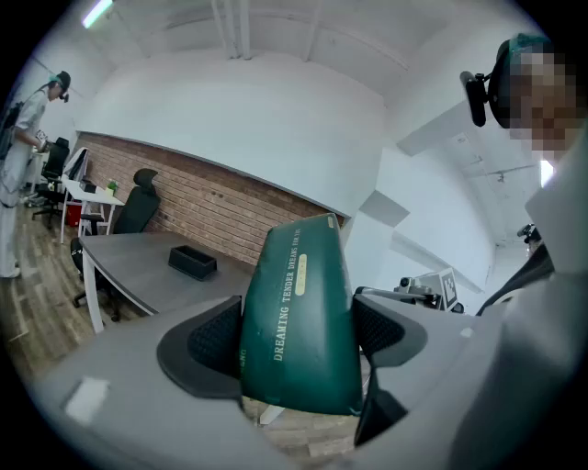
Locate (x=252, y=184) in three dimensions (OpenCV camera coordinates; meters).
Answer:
(-0.350, -0.395, 1.058)

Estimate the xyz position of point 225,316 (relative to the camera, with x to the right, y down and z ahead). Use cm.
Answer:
(-3.9, 4.7, 6.6)

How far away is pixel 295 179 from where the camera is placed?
0.97 metres

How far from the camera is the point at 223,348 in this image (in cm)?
6.1

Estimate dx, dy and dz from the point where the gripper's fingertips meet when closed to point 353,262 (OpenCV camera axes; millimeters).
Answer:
(429, 177, 881)

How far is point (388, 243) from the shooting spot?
103.0 cm

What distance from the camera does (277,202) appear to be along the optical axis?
109.3 cm

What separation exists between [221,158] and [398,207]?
137.1cm

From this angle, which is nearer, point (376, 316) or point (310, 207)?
point (376, 316)

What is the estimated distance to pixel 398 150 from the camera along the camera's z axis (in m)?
0.88

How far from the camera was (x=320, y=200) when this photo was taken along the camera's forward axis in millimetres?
1000

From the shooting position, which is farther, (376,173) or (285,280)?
(376,173)

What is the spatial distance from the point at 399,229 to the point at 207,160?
1716mm

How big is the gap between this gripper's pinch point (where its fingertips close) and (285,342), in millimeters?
49

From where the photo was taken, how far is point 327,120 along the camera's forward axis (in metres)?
1.00

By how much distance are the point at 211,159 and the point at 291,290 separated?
3.856 ft

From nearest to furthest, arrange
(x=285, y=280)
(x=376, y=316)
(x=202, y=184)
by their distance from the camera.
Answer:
(x=376, y=316) → (x=285, y=280) → (x=202, y=184)

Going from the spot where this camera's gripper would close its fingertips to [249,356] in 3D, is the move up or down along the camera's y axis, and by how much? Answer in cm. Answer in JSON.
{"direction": "down", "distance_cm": 1.8}

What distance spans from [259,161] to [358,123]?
3.290 feet

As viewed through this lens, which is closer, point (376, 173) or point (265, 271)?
point (265, 271)

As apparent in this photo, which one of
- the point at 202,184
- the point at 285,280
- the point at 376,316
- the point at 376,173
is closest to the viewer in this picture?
the point at 376,316

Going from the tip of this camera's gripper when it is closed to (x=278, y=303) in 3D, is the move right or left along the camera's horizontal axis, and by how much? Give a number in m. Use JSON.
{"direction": "left", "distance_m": 0.019}

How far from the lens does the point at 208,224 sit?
1.01 meters

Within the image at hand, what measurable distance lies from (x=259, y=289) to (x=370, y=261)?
44.20 inches

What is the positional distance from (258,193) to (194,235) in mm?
644

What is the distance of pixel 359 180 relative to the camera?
103.6cm

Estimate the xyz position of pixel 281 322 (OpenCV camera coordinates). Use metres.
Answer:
(-0.008, 0.053, 0.072)
